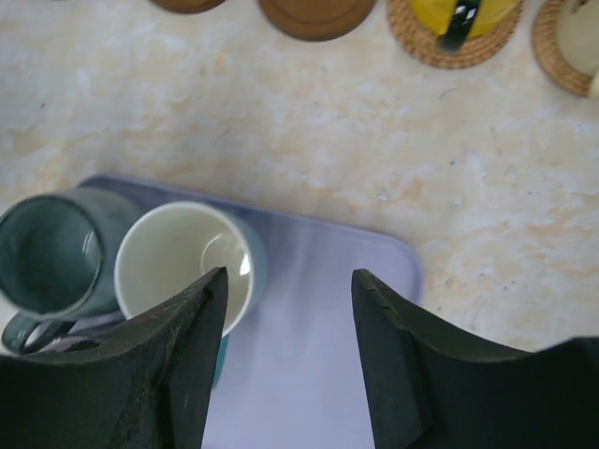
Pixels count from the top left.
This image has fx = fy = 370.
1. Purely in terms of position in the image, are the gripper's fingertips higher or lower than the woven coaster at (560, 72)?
In the image, the gripper's fingertips appear lower than the woven coaster at (560, 72).
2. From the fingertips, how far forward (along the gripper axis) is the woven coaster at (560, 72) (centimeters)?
Approximately 19.7 centimeters.
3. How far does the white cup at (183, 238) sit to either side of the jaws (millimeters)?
Estimate: 77 millimeters to the left.
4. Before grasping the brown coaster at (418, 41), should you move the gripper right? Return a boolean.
True
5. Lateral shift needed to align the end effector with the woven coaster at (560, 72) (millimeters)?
211 millimeters to the right or so.
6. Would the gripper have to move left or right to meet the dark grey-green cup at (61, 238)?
Left, judging by the image.
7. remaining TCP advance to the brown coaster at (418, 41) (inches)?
About 8.9 inches along the axis.
